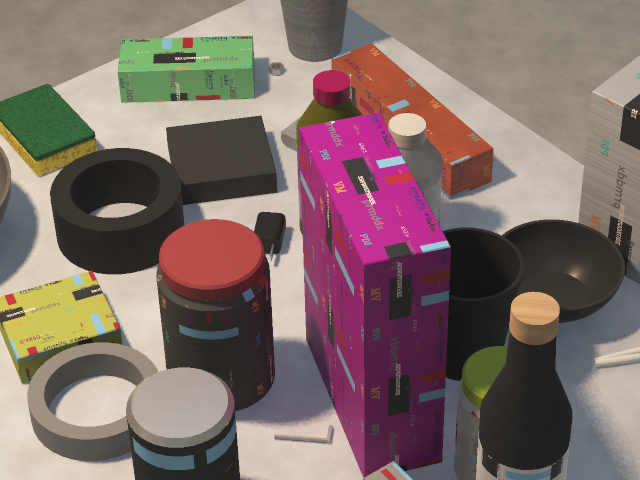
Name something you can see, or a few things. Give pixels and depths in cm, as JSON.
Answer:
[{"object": "plug", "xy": [271, 231], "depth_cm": 145.3}]

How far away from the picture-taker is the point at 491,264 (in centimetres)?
134.2

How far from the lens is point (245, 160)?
1518 mm

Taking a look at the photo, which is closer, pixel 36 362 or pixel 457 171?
pixel 36 362

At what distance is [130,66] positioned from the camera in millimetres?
1606

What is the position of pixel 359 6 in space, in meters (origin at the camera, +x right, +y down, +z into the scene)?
(0.068, -0.403, 3.003)

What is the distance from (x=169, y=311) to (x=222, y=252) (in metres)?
0.06

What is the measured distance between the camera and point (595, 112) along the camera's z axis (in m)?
1.36

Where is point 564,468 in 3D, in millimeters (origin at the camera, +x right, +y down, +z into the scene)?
(161, 151, 1147)

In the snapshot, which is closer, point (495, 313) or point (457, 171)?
point (495, 313)

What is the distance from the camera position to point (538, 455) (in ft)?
3.66

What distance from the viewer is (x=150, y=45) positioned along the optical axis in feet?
5.35

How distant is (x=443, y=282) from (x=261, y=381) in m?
0.21

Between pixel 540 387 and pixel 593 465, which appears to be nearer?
pixel 540 387

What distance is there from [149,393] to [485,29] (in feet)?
6.09

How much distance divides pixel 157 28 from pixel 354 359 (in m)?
1.83

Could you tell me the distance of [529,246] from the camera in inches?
56.33

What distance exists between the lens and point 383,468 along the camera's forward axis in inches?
46.89
